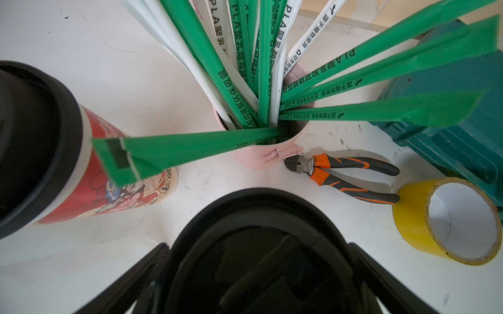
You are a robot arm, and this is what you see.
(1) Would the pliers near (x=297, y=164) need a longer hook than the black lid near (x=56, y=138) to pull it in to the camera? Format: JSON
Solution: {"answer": "yes"}
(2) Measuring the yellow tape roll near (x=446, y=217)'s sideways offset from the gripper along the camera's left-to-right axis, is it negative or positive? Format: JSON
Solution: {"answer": "positive"}
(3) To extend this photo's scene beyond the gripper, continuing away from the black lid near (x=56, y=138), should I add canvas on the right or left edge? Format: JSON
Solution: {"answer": "right"}
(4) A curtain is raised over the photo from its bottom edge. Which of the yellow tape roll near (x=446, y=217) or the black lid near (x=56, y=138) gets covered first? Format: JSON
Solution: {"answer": "the yellow tape roll"}
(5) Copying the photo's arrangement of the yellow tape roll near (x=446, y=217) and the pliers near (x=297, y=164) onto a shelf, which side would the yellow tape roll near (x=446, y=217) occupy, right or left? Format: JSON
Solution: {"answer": "right"}
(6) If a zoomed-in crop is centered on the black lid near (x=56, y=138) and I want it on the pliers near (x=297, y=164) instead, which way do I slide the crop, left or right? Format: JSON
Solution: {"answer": "right"}
